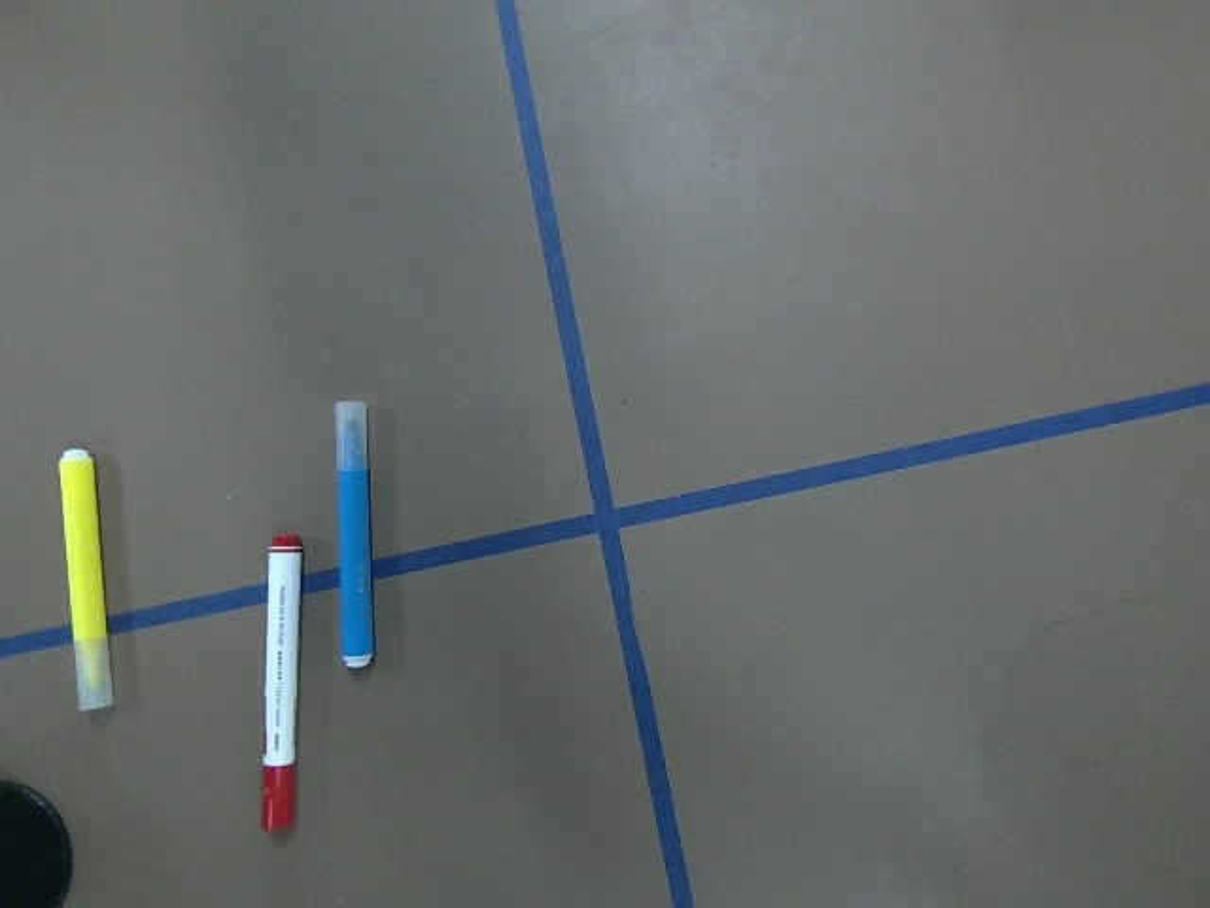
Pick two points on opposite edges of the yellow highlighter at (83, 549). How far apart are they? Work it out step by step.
Actual size ≈ 13.4 cm
Endpoints: (75, 448), (96, 708)
Size in pixels = sqrt((96 - 75)^2 + (708 - 448)^2) = 261 px
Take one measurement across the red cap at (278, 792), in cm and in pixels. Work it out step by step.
Actual size ≈ 3.0 cm
Endpoints: (277, 829), (280, 767)
Size in pixels = sqrt((280 - 277)^2 + (829 - 767)^2) = 62 px
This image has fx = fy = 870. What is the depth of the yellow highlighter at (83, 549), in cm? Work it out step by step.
Depth = focal length * actual size / size in pixels = 870 * 13.4 / 261 = 44.7 cm
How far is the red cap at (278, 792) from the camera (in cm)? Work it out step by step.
Depth = focal length * actual size / size in pixels = 870 * 3.0 / 62 = 42.1 cm
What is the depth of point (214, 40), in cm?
47.2
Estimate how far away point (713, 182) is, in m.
0.446
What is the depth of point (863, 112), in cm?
44.3
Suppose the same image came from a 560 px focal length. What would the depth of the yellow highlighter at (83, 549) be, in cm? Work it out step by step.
Depth = focal length * actual size / size in pixels = 560 * 13.4 / 261 = 28.8 cm
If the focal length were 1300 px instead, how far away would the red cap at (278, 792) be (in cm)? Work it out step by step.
Depth = focal length * actual size / size in pixels = 1300 * 3.0 / 62 = 62.9 cm
